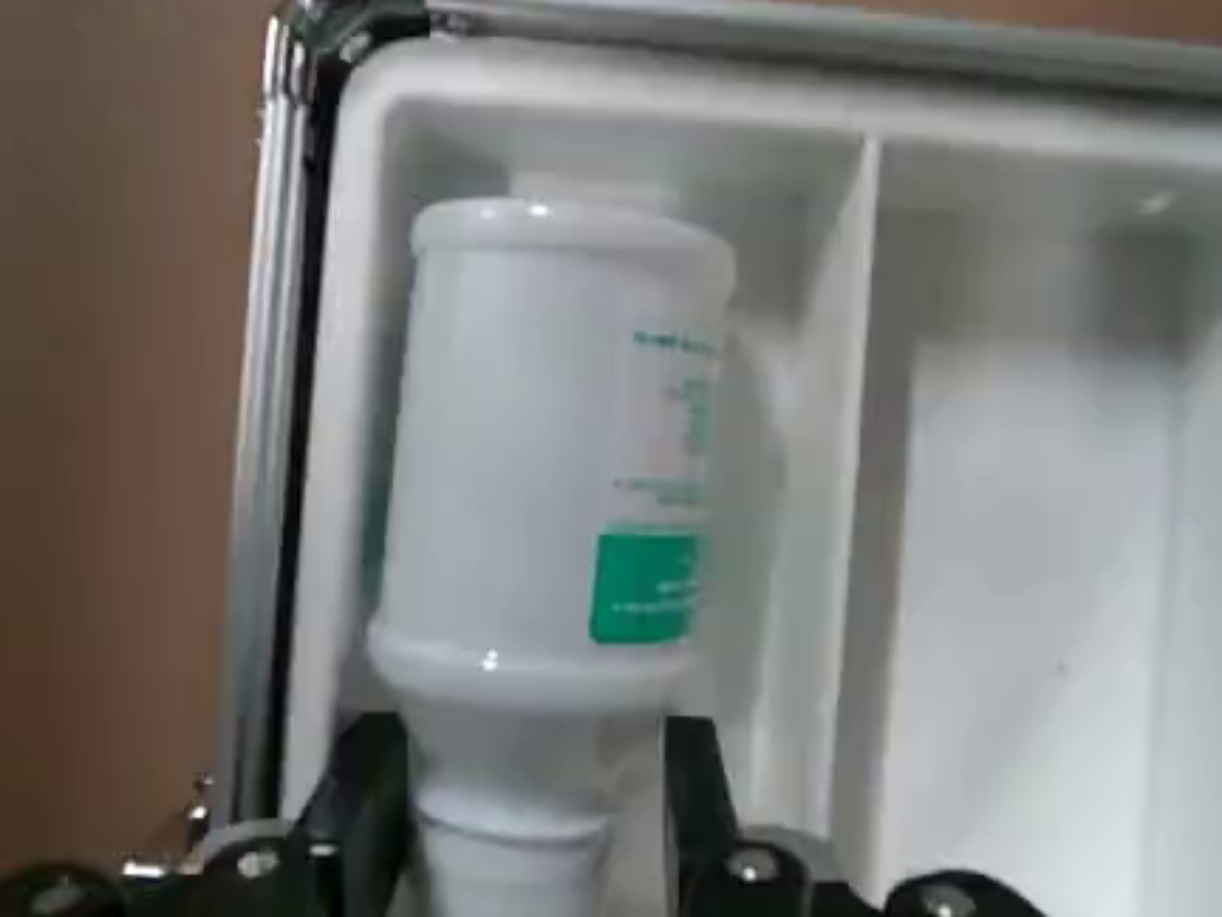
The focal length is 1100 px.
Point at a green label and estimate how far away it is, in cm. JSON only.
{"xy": [640, 567], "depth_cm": 13.7}
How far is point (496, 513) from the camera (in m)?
0.134
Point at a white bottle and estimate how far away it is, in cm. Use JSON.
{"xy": [527, 646], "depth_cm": 13.3}
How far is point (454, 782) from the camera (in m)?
0.139
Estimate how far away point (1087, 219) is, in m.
0.173
